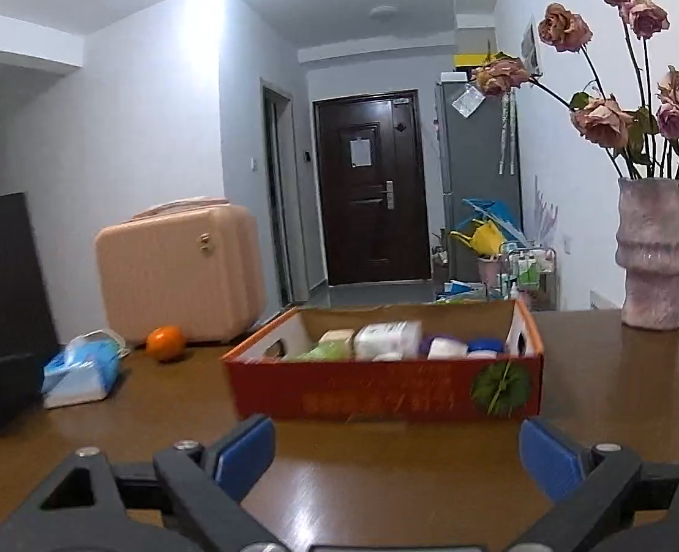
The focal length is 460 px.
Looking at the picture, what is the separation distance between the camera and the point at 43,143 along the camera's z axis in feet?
10.66

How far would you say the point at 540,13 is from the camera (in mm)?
1811

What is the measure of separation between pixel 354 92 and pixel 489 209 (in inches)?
109.17

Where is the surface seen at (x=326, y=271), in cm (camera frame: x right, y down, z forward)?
(-14.8, -5.6, 522.7)

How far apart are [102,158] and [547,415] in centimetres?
358.5

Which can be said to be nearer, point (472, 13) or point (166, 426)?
point (166, 426)

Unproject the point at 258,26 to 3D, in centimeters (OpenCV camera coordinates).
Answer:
(-76.4, -216.4, 351.5)

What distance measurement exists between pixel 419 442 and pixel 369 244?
471.0 cm

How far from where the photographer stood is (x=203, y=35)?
2.83 meters

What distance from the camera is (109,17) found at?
2.89 metres

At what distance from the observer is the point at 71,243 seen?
332.2 cm

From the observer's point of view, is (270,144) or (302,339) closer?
(302,339)

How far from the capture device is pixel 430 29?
13.523 feet

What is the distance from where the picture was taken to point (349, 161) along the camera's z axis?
4957 mm

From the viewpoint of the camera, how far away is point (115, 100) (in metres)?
3.04

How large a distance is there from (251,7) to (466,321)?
12.211 feet

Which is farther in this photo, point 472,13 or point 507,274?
point 472,13

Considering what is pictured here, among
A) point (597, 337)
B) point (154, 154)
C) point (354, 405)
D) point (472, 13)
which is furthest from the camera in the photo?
point (472, 13)

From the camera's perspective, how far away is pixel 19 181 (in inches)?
132.88

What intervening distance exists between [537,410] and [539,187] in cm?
227.7

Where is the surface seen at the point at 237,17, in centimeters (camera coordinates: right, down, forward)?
(-85.3, -202.8, 312.2)

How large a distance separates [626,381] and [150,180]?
324.2 cm

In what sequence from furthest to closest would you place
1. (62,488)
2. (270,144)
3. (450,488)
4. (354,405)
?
(270,144) → (354,405) → (450,488) → (62,488)
